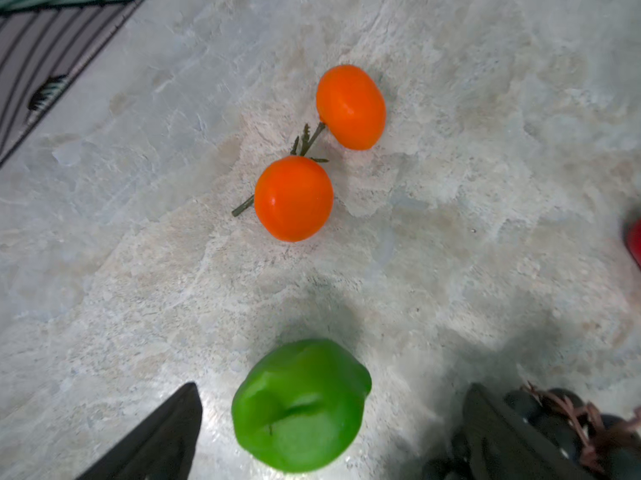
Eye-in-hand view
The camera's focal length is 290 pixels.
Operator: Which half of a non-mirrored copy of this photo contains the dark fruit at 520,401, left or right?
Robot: Right.
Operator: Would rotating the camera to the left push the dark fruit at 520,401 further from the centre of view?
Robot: Yes.
